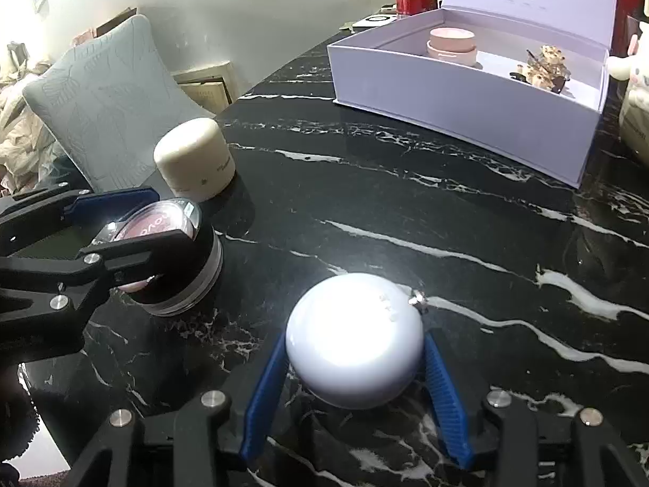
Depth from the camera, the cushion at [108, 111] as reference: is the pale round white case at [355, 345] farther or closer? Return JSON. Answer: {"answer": "closer"}
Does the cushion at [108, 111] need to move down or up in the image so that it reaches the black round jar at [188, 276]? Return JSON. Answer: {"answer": "down"}
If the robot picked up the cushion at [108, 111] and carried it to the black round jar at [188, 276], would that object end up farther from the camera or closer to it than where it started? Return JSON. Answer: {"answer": "closer"}
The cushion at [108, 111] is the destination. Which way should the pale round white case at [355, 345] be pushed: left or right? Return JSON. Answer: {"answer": "left"}
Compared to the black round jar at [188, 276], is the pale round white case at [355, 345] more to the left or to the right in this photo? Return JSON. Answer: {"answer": "right"}
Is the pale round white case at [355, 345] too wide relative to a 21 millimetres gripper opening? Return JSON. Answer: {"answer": true}
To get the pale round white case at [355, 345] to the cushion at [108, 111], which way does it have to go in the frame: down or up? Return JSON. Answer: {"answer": "up"}
